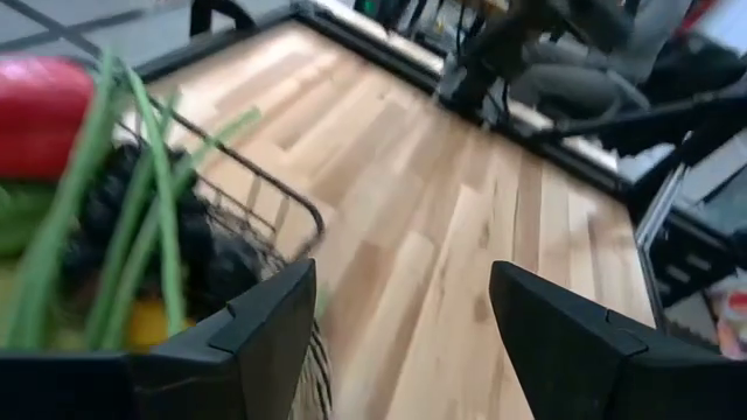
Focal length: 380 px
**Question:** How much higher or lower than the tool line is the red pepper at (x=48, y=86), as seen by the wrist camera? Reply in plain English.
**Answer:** Jog 0.050 m up.

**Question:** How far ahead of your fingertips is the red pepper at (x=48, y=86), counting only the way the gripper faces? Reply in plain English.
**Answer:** About 0.120 m, forward only.

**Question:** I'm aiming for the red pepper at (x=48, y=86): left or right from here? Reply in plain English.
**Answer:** Should be left.

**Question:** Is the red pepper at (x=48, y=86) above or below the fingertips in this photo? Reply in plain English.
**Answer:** In the photo, the red pepper at (x=48, y=86) is above the fingertips.

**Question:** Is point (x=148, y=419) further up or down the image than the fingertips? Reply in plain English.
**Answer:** In the image, point (x=148, y=419) appears further down.

